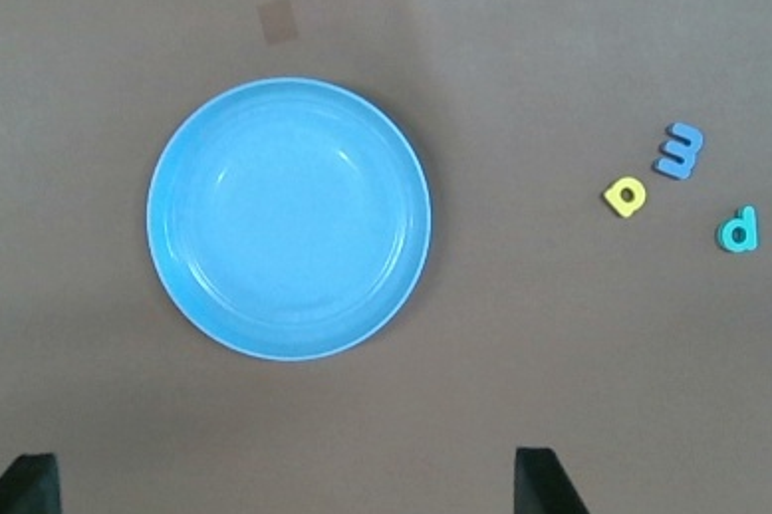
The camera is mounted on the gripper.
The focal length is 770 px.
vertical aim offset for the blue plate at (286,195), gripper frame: 1.3 cm up
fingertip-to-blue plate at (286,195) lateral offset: 2.8 cm to the left
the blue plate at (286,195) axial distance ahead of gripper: 39.2 cm
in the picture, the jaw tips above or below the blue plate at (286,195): below
